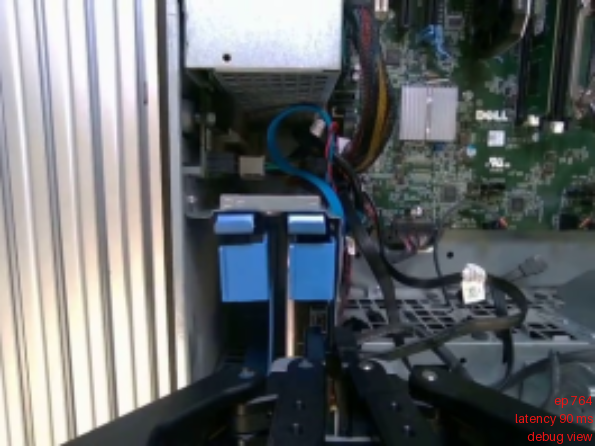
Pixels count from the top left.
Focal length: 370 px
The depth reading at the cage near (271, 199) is 16.1 centimetres.
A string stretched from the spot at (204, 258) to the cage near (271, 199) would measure 5.6 centimetres.
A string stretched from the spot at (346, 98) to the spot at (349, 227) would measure 11.9 centimetres.
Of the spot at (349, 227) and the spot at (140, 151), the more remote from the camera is the spot at (140, 151).
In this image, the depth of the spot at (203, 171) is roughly 17.2 centimetres.
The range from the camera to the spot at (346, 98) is 27.8 centimetres.
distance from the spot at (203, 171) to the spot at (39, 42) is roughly 24.7 centimetres
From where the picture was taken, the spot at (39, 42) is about 30.0 centimetres away.
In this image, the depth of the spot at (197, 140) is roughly 17.8 centimetres.
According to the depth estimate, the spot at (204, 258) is 19.2 centimetres from the camera.
